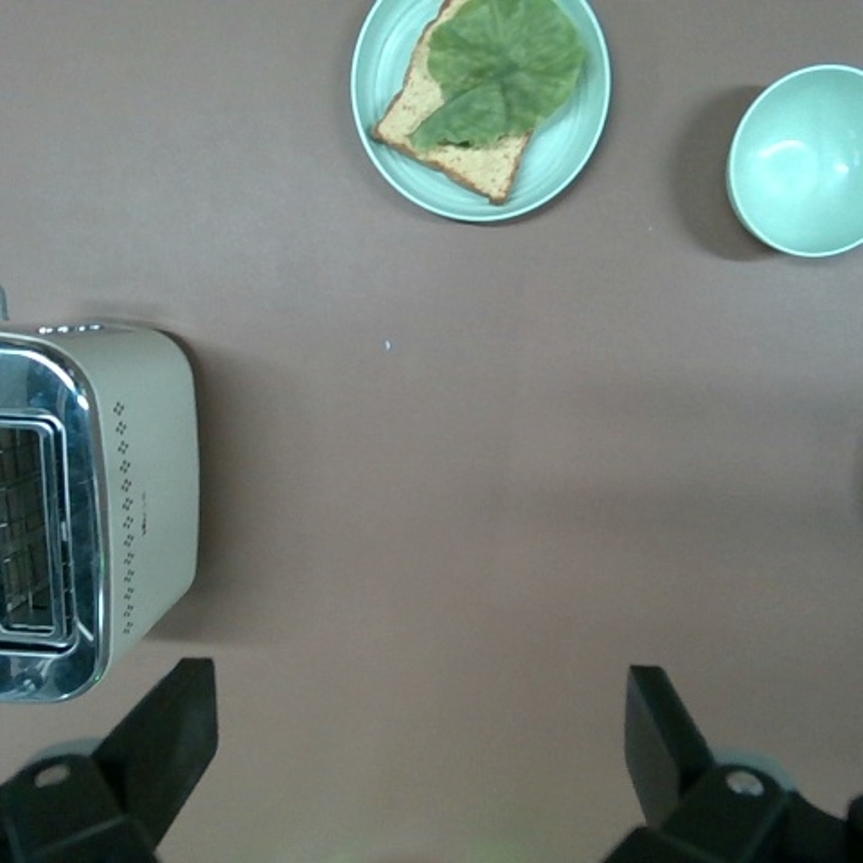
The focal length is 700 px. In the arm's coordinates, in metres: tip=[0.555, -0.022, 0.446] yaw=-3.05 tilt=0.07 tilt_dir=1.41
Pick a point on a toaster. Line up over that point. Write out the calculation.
Toaster: at (71, 418)
Where the gripper would land: (463, 430)
Offset right in the image ≈ -0.239 m
Offset up in the image ≈ 0.039 m
Image right, in the arm's axes = (cos(yaw), sin(yaw)) = (cos(-3.05), sin(-3.05)) = (-0.996, -0.091)
Image up, in the arm's axes = (-sin(yaw), cos(yaw)) = (0.091, -0.996)
Move = offset right × image right + offset up × image up = -0.239 × (-0.996, -0.091) + 0.039 × (0.091, -0.996) = (0.242, -0.017) m
Target = tip + move = (0.555, -0.022) + (0.242, -0.017) = (0.797, -0.039) m
Length of the move = √(0.242² + (-0.017)²) = 0.243 m
Already lined up (within 0.02 m)? 0.243 ≥ 0.02, so no
